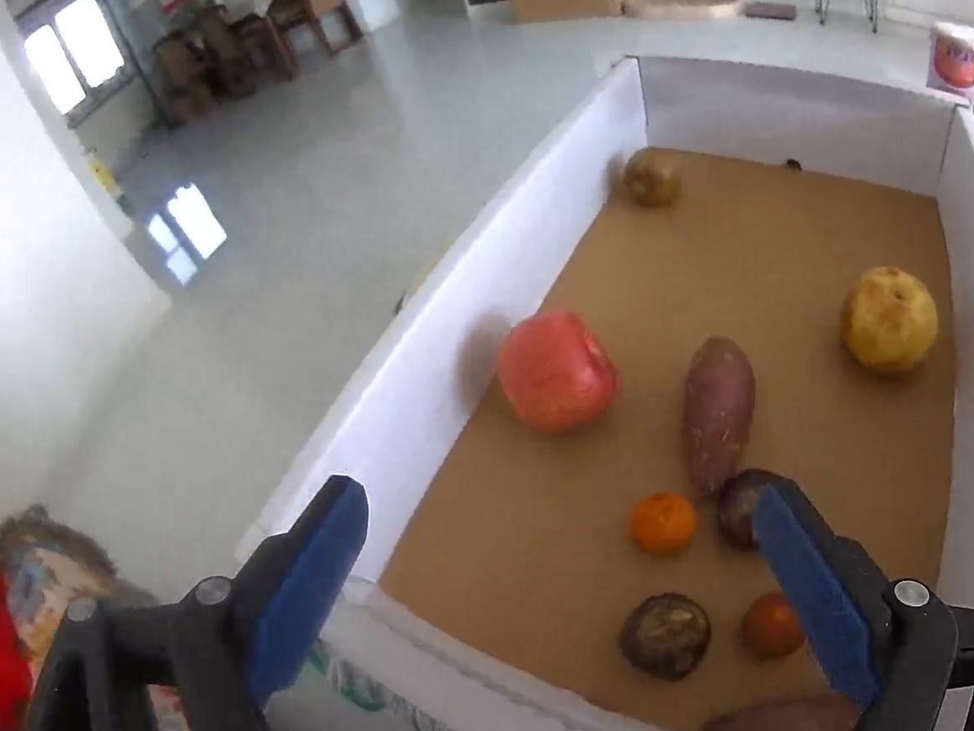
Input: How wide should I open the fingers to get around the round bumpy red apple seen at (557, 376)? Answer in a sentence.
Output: For the round bumpy red apple seen at (557, 376), the width is 5.6 centimetres.
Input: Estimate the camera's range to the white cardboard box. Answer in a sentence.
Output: The white cardboard box appears at a camera distance of 25.8 centimetres.
